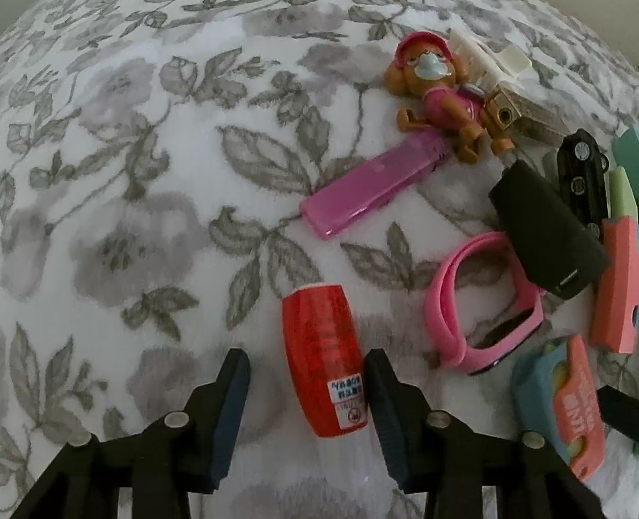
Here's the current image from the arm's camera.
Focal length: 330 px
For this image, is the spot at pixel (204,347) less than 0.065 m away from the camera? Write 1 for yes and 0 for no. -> 0
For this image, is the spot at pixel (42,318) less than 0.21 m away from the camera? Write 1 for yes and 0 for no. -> 1
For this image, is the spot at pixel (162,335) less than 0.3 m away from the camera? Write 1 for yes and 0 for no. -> 1
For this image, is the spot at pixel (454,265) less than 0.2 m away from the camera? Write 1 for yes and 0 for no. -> 1
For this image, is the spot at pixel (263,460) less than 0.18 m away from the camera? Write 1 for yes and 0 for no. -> 1
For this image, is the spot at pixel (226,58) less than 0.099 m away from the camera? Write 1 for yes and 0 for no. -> 0
